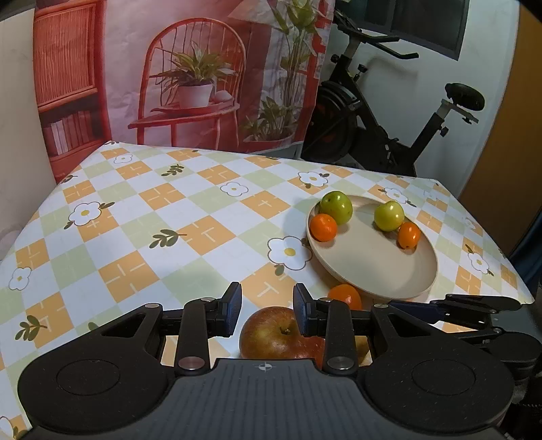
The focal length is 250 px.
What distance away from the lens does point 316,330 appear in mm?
106

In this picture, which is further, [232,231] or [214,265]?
[232,231]

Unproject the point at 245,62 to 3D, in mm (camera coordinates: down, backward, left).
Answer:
(-641, -820, 80)

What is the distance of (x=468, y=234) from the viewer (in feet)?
1.330

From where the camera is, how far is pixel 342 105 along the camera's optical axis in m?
1.199

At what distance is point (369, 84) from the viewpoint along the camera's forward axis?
1.291 meters

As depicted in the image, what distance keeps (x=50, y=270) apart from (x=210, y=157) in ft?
1.145

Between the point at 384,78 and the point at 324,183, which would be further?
the point at 384,78

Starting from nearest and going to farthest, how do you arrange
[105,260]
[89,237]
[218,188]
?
[105,260] < [89,237] < [218,188]

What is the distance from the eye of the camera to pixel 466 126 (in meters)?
0.974

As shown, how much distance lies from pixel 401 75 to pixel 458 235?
1.226m

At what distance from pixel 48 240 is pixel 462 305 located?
484mm

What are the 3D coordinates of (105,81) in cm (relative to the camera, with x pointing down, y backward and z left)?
(-41.7, -52.0, 45.5)

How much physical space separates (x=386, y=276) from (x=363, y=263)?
0.110 ft

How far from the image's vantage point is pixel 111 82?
21.10 inches

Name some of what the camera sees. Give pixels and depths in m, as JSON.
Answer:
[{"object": "black exercise bike", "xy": [367, 143], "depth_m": 1.224}, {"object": "white wall", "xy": [423, 71], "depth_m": 1.007}, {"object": "printed backdrop", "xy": [183, 74], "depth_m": 0.690}, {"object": "plate", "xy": [379, 267], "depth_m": 0.303}]

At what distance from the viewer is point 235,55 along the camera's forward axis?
76.9 cm

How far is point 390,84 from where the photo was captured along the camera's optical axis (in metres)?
1.193
